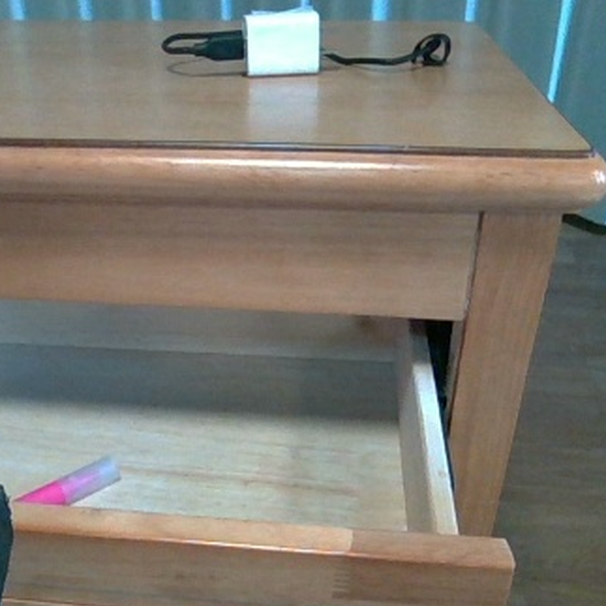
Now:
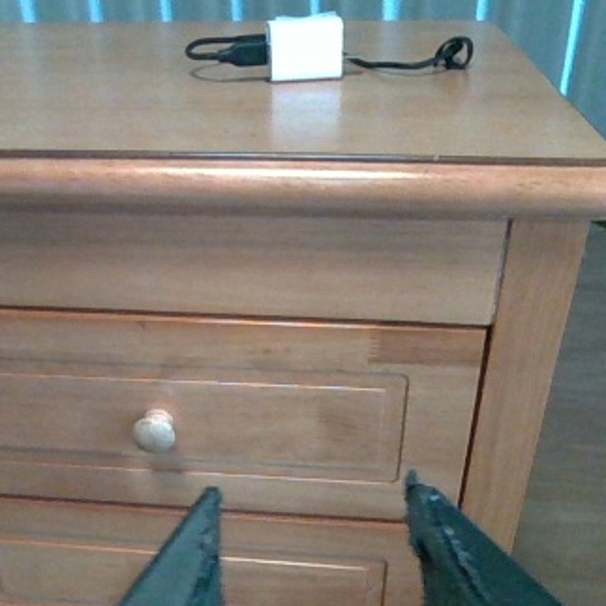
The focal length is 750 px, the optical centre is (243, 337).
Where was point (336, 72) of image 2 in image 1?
[313, 67]
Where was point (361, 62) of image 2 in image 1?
[338, 58]
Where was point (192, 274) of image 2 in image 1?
[162, 266]
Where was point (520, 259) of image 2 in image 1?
[491, 253]
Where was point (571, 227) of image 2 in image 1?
[543, 221]
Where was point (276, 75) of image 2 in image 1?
[253, 70]
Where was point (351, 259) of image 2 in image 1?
[322, 252]
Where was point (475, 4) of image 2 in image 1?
[464, 10]
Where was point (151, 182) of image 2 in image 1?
[118, 172]
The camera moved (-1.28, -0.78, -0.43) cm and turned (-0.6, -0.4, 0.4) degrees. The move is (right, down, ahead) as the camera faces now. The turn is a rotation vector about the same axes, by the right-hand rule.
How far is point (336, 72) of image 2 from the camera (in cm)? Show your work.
Match in image 1: (313, 67)
Lens distortion: small
Corrected for the turn = (313, 67) rotated by (0.6, 0.4, -0.4) degrees = (317, 57)
Disparity in x = 317 - 336 = -19 px
Pixels from centre = 317 - 243 = 74 px
Depth = (focal length × move right - pixels from centre × move ahead) / disparity = (750 × (-1.28) - 74 × (-0.43)) / (-19) = (-960 - (-31.82)) / (-19) = -928.18 / (-19) = 48.9 cm
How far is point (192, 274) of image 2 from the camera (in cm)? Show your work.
Match in image 1: (162, 266)
Lens distortion: small
Corrected for the turn = (162, 266) rotated by (0.6, 0.4, -0.4) degrees = (167, 259)
Disparity in x = 167 - 192 = -25 px
Pixels from centre = 167 - 243 = -76 px
Depth = (focal length × move right - pixels from centre × move ahead) / disparity = (750 × (-1.28) - (-76) × (-0.43)) / (-25) = (-960 - 32.68) / (-25) = -992.68 / (-25) = 39.7 cm
